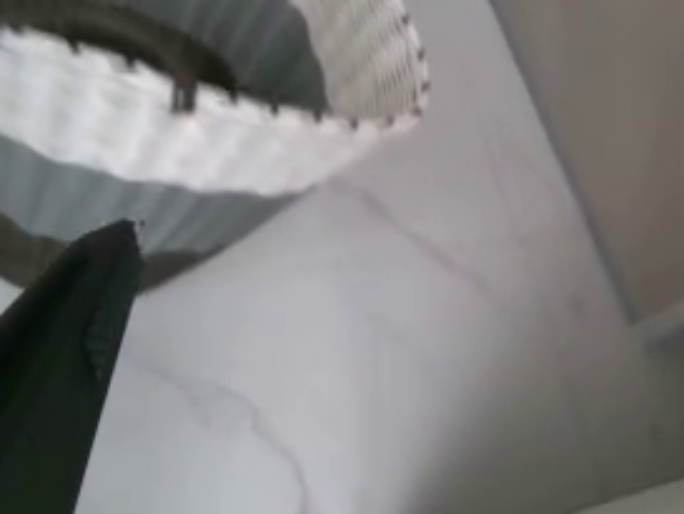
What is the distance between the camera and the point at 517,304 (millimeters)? 1214 millimeters.
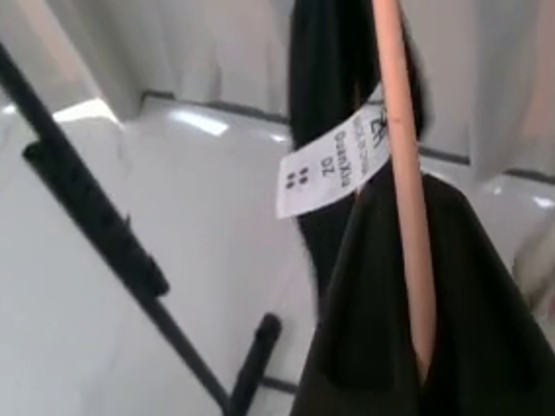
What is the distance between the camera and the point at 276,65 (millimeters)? 1465 millimeters.
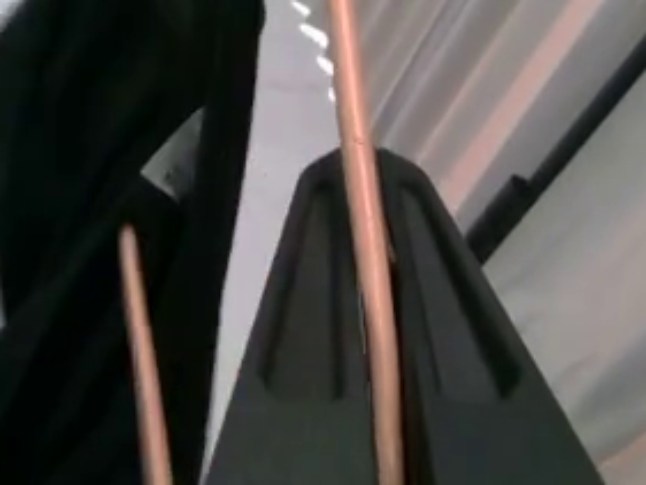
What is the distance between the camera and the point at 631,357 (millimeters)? 1438 millimeters.
